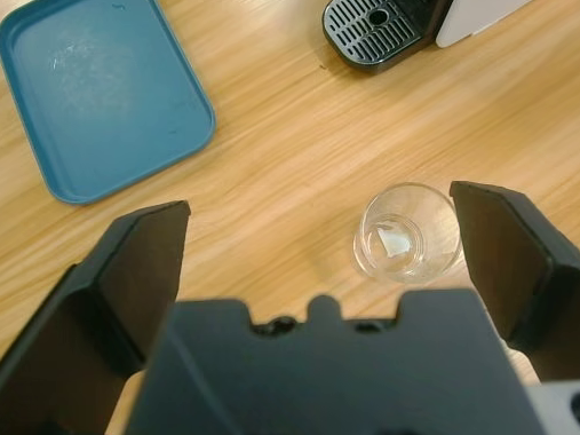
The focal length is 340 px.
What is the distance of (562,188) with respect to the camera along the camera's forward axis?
12.13 inches

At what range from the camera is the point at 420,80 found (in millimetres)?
342

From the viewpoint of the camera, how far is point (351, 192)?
326 millimetres

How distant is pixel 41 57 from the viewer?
1.249 ft

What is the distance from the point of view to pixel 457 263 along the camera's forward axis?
30.3 cm

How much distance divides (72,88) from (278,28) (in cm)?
22.1

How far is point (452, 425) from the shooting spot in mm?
39

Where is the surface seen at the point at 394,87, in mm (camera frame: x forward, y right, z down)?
(343, 107, -133)

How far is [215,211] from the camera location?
33.4 centimetres

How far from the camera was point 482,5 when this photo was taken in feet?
0.991

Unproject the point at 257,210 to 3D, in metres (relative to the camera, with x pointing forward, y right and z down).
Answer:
(0.331, -0.030, -0.007)

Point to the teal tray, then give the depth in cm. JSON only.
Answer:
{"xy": [102, 77], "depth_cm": 37.0}

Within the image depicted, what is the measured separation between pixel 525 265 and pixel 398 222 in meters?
0.245

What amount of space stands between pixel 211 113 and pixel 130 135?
3.27 inches

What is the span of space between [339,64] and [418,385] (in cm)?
36.1

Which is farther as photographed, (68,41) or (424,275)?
(68,41)

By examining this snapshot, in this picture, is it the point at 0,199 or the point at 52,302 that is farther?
the point at 0,199

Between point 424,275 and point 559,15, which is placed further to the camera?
point 559,15
